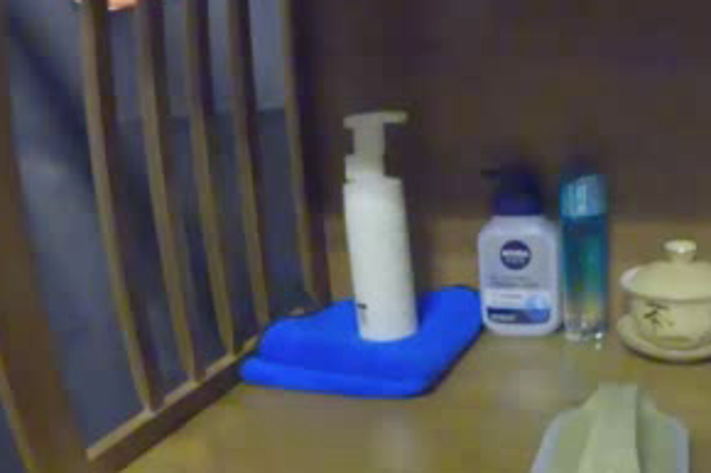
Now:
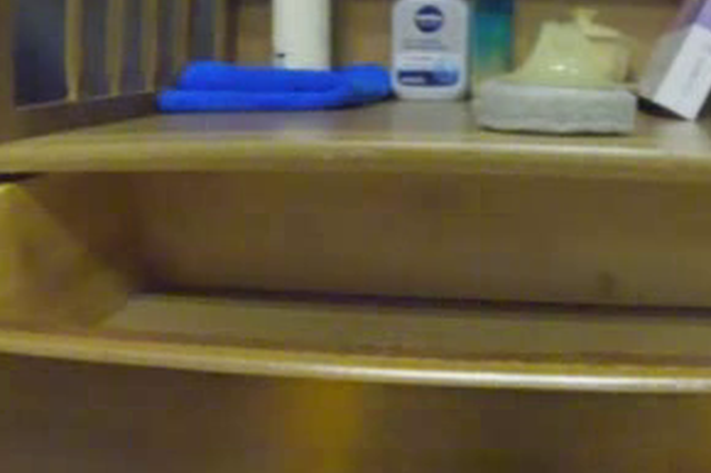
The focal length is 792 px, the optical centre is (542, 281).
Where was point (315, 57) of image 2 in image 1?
[397, 314]
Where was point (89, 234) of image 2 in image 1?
out of view
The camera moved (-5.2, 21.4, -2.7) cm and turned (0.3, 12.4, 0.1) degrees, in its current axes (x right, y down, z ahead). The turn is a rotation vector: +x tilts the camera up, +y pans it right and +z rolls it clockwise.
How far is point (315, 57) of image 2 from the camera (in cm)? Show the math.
Same point in image 1: (397, 314)
Lens distortion: too large to triangulate
Depth: about 55.3 cm
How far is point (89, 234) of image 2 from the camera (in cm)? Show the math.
Same point in image 1: out of view, so can't triangulate
Depth: about 37.7 cm
